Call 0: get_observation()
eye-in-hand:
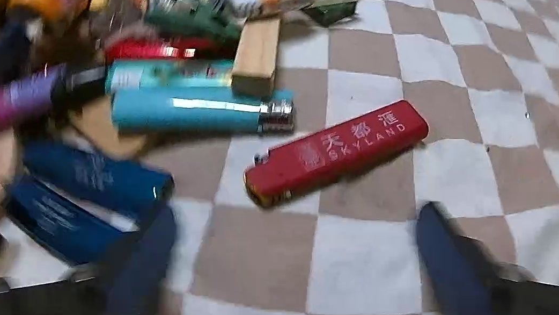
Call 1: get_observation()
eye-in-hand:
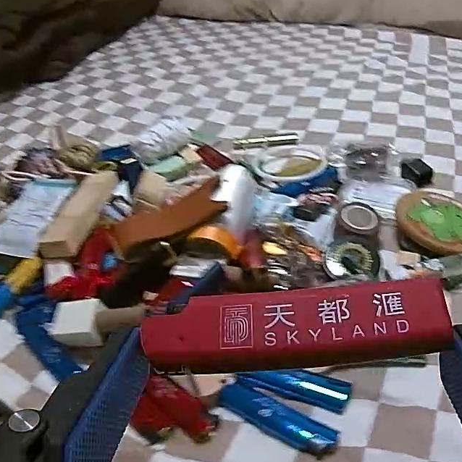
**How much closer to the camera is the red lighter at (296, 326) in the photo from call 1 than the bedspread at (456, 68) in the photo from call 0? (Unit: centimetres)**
6.7 centimetres

